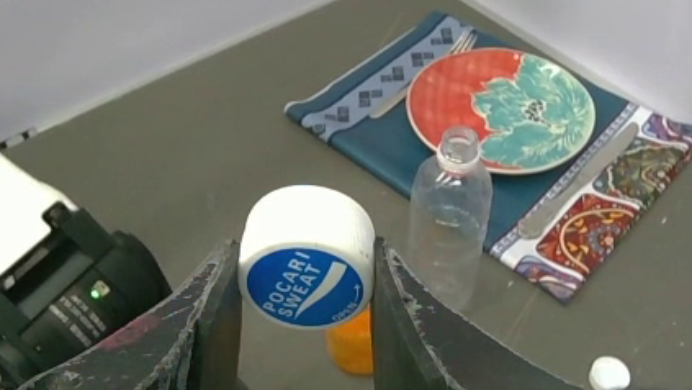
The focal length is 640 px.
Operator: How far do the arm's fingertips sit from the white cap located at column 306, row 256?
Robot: 2.2 centimeters.
